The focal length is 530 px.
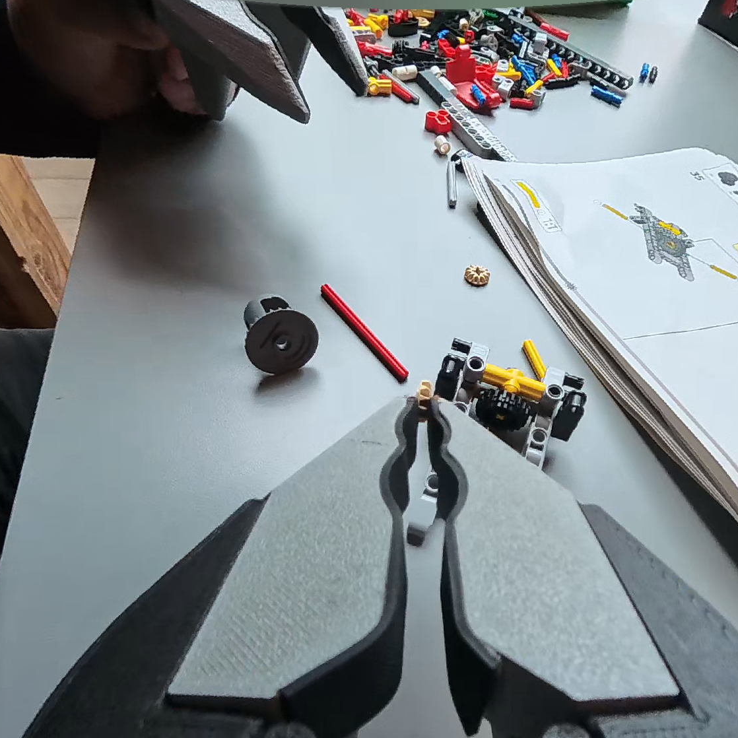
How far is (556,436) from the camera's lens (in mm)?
201

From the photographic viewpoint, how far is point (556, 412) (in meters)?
0.20

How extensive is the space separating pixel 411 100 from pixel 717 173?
8.21 inches

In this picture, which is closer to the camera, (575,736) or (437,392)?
(575,736)

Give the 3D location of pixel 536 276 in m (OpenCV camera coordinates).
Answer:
(0.087, -0.045, 0.274)

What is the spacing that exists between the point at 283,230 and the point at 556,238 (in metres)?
0.14

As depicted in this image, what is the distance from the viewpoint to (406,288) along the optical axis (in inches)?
10.49

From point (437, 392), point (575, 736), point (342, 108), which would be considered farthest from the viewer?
point (342, 108)

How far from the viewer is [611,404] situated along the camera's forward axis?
0.738 feet

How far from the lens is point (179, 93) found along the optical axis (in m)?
0.32

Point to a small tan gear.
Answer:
(426, 392)

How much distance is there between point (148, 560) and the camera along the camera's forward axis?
0.571 ft

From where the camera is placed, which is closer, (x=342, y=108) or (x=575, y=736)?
(x=575, y=736)

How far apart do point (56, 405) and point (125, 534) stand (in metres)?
0.06

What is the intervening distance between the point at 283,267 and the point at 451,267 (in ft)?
0.27

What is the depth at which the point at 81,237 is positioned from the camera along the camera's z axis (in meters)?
0.28

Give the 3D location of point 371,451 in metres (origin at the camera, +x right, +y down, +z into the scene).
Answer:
(0.001, 0.018, 0.109)

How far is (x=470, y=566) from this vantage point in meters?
0.08
